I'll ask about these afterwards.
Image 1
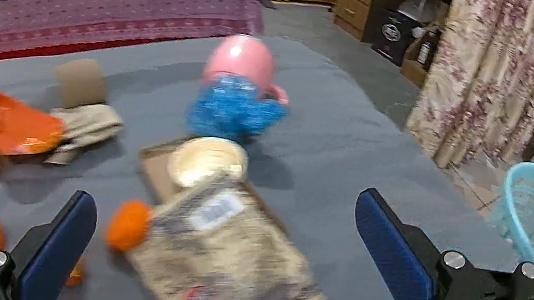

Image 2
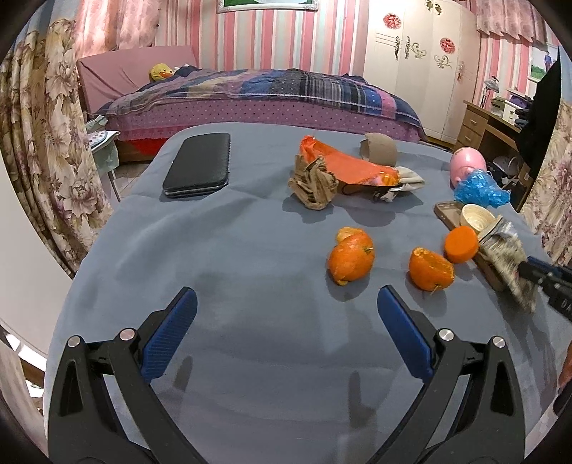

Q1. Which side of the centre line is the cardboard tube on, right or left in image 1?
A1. left

